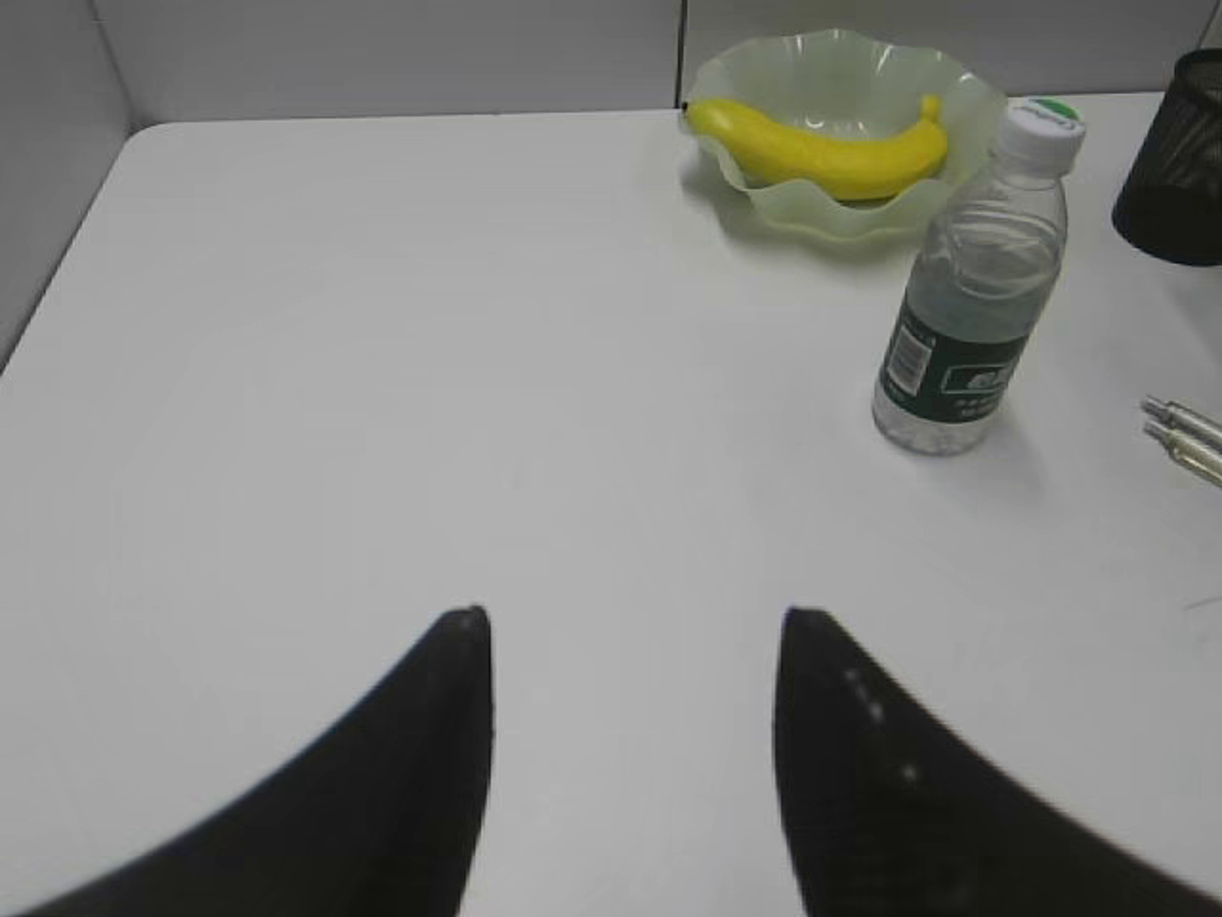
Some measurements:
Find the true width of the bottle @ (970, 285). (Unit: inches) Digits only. 2.2
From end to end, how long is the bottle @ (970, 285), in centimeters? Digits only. 17.0
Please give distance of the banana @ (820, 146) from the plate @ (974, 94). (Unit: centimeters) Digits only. 12.4
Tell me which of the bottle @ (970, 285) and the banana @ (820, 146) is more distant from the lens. banana
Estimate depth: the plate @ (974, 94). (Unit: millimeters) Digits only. 632
